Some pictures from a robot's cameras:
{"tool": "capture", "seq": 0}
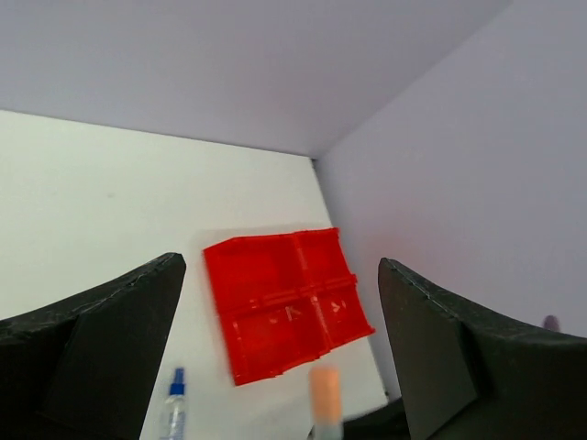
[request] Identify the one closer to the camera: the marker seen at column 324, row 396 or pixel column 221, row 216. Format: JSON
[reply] {"estimate": "marker seen at column 324, row 396"}
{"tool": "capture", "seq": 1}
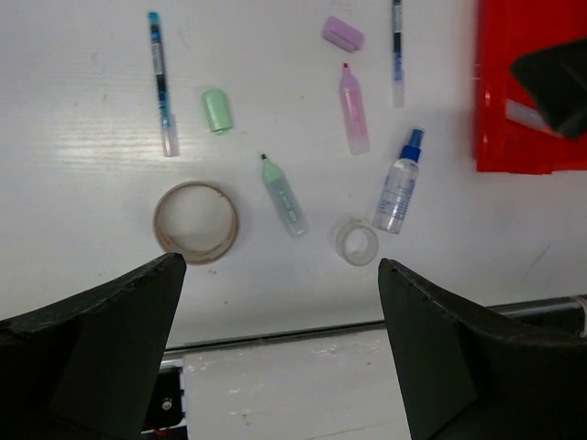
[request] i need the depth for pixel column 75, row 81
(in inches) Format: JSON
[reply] {"estimate_in": 13.8}
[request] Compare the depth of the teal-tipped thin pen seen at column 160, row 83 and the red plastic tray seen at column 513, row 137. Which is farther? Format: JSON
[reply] {"estimate": "red plastic tray"}
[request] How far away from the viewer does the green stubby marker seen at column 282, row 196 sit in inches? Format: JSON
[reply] {"estimate_in": 16.3}
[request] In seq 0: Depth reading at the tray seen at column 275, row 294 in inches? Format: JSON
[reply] {"estimate_in": 25.4}
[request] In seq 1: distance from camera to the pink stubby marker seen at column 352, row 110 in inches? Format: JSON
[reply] {"estimate_in": 16.5}
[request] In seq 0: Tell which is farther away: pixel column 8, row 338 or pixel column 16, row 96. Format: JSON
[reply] {"estimate": "pixel column 16, row 96"}
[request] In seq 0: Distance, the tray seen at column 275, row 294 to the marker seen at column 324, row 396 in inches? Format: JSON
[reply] {"estimate_in": 14.2}
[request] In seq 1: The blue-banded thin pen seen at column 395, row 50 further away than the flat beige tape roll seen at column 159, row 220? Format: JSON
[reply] {"estimate": true}
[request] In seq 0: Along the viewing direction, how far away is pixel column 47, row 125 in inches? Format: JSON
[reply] {"estimate_in": 23.8}
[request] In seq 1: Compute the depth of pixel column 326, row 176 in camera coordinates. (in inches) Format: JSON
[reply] {"estimate_in": 16.9}
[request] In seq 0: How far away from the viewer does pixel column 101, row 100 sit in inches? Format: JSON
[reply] {"estimate_in": 24.2}
